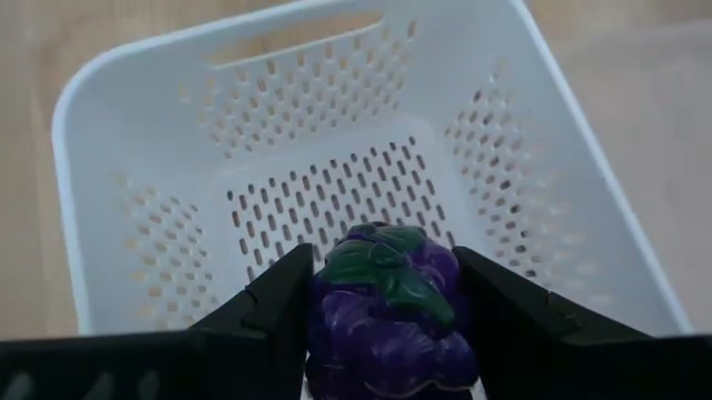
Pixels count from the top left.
Could you check which is nearer to the camera, the spot at pixel (467, 222) or the spot at pixel (154, 180)?
spot at pixel (154, 180)
What is the depth value of the spot at pixel (214, 248) (centimeters)? Round it. Just the number.
17
What's the distance from my viewpoint to the spot at pixel (583, 286) (centimeters)? Round it. Just the number.
12
How much distance lies between the spot at pixel (154, 180) and the spot at pixel (580, 173), point to point (centimeters)? Round it. Just the number.
16
Of the spot at pixel (280, 228) and the spot at pixel (580, 173), which has the smaller depth?
spot at pixel (580, 173)
From the camera, how far is the spot at pixel (359, 166) (centimeters)? Round it. Just the number.
19
Measure the straight-line distance from the spot at pixel (214, 248) to the spot at pixel (467, 222). Give it in centimeters. Round it. Just the number.
12
